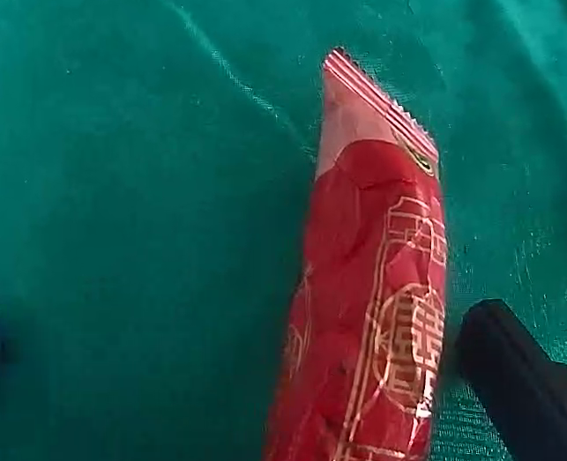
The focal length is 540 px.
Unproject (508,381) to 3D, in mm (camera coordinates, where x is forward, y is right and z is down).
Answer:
(92, 41, 29)

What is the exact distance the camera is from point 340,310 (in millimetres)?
87

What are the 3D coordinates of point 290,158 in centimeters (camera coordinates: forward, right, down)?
(13.5, 0.2, -1.8)

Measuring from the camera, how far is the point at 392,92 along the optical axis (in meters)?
0.149

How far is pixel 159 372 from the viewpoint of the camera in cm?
10.8

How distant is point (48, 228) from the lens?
119mm

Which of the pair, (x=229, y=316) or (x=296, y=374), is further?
(x=229, y=316)

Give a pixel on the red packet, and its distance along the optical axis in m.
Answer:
[354, 389], 0.078 m

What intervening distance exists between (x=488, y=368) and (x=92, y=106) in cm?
11.6

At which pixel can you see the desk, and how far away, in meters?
(113, 35), 0.150 meters

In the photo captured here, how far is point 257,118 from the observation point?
0.140m

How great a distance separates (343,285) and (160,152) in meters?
0.065

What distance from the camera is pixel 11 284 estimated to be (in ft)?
0.368

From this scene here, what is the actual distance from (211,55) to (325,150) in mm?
59

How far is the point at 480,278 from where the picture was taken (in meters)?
0.124

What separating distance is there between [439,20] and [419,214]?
0.101m

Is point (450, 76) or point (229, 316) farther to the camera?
point (450, 76)

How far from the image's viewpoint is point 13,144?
0.129 m

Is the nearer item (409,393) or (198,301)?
(409,393)
